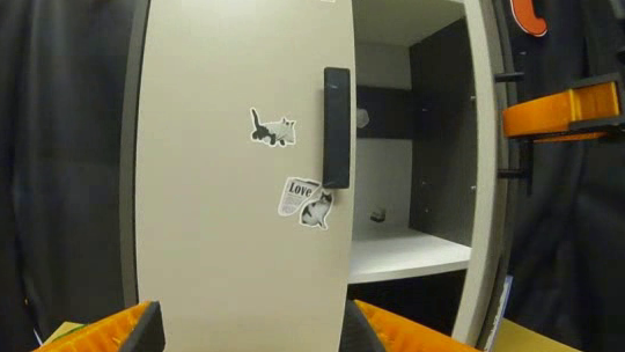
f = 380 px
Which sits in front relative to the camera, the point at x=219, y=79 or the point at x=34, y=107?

The point at x=219, y=79

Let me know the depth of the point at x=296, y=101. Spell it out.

Forty-one centimetres

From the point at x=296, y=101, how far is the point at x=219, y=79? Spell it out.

Nine centimetres

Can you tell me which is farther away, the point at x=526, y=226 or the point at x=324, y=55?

The point at x=526, y=226

